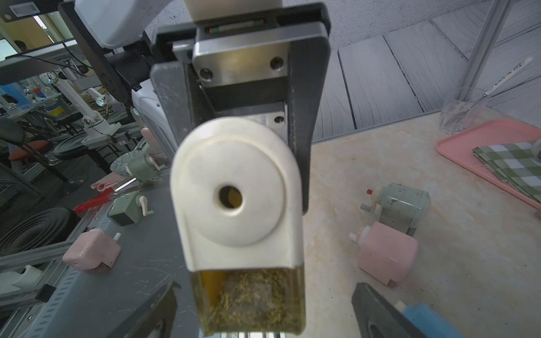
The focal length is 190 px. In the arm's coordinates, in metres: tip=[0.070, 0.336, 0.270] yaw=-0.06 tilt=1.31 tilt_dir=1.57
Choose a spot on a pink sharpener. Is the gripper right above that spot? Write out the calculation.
Pink sharpener: pixel (387, 252)
Where the gripper would land: (268, 288)
Gap right in the image ~ 0.136 m
Gap up in the image ~ 0.102 m
Image right, in the arm's axes = (cos(yaw), sin(yaw)) = (cos(-0.06), sin(-0.06)) = (0.998, -0.060)
Image up, in the arm's axes = (-sin(yaw), cos(yaw)) = (0.060, 0.998)
Move = gap right * image right + gap up * image up = 0.136 * (0.998, -0.060) + 0.102 * (0.060, 0.998) = (0.142, 0.094) m
New position = tip + move = (0.070, 0.336) + (0.142, 0.094) = (0.212, 0.430) m
Length of the move = sqrt(0.142**2 + 0.094**2) = 0.170 m
Lined up (within 0.02 m)? 0.170 >= 0.02, so no
